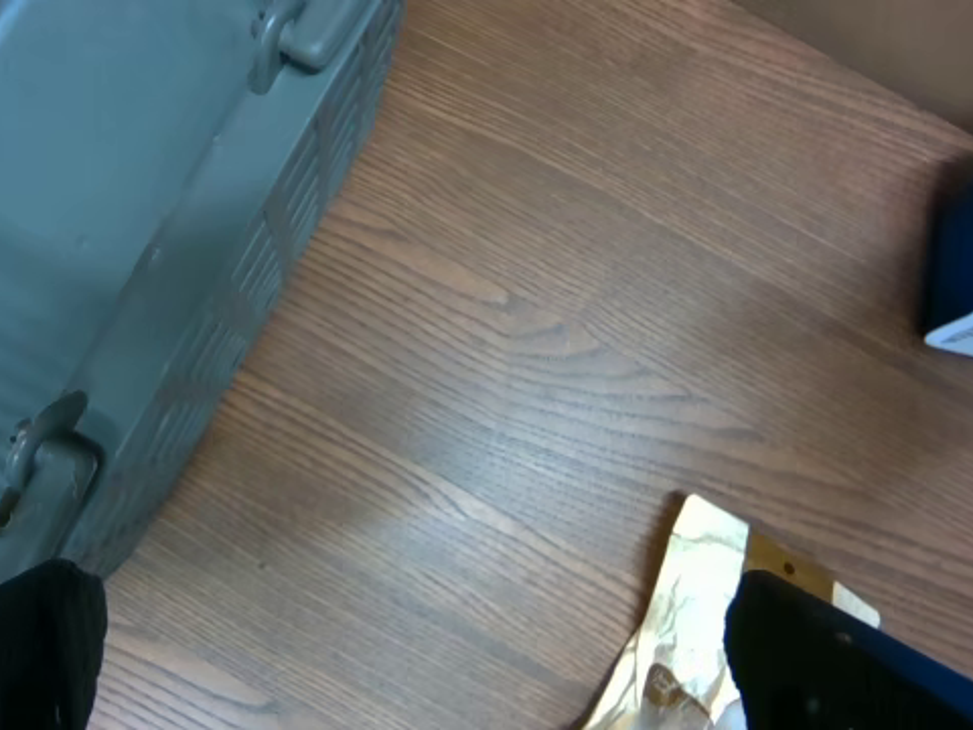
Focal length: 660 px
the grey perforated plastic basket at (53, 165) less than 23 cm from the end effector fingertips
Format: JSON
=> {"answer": false}
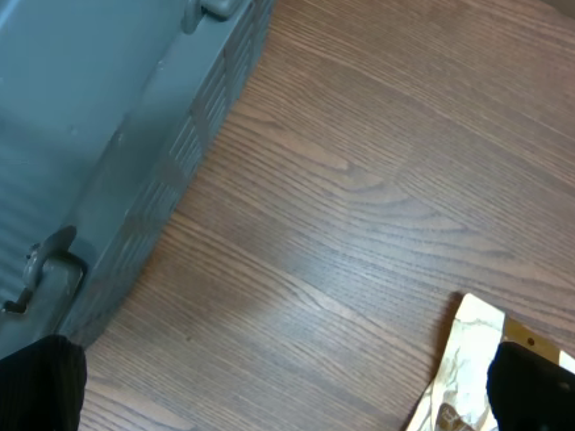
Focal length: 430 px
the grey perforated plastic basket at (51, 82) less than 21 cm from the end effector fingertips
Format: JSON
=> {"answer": false}
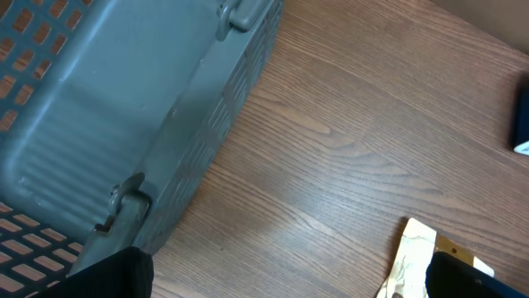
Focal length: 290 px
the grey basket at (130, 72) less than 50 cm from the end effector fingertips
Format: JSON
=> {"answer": true}
